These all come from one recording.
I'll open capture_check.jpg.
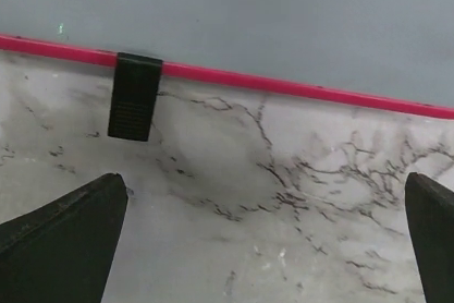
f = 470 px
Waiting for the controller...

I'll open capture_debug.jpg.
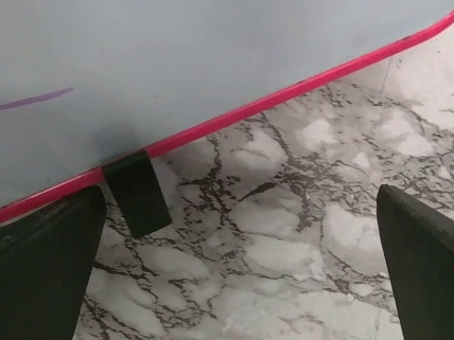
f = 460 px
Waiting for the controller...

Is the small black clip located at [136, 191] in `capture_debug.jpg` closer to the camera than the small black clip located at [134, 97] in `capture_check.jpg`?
Yep.
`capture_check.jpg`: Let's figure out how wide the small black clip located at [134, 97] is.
1.4 cm.
